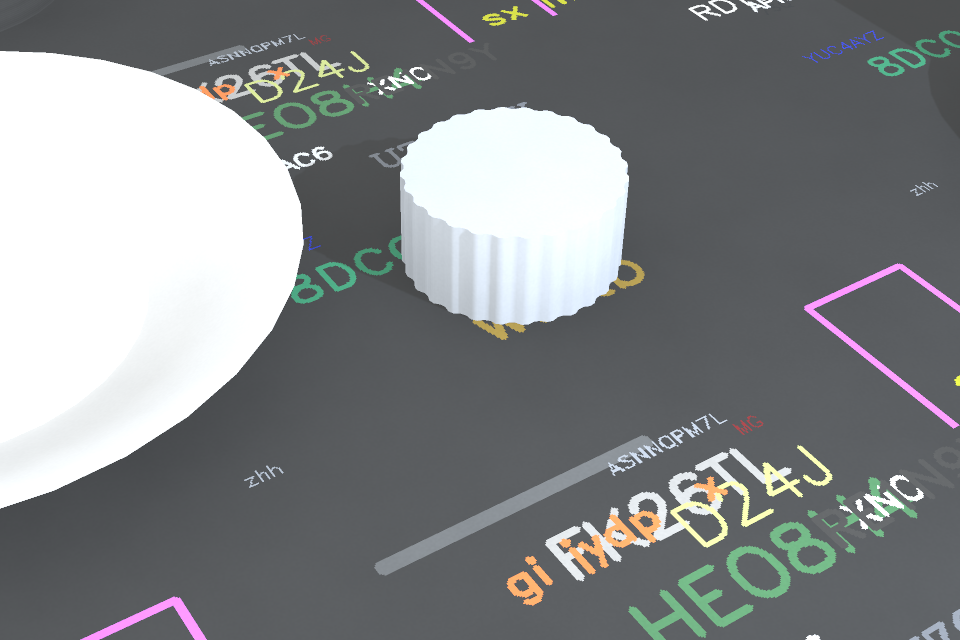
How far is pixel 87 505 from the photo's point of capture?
0.332m

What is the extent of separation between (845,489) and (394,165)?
164 mm

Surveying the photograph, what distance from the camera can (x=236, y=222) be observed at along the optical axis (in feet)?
1.260

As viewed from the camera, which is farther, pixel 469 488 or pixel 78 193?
pixel 78 193

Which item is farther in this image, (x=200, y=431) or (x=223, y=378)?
(x=200, y=431)

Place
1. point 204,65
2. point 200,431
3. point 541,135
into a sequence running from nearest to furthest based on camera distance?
1. point 200,431
2. point 541,135
3. point 204,65

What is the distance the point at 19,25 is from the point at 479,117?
178 millimetres

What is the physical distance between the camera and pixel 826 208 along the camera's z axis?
0.420 metres

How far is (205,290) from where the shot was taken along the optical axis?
37.2 centimetres

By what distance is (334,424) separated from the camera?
1.156 ft

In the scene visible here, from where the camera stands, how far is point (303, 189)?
0.423 metres

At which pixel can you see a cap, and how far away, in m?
[512, 214], 0.370 m

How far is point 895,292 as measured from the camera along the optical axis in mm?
393

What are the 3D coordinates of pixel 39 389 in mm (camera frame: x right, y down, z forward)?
(-103, 16, 354)

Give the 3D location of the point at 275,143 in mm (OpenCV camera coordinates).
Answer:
(-60, -52, 441)

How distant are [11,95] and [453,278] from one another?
145 millimetres

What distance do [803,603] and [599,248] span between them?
106 millimetres

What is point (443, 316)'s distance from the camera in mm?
383
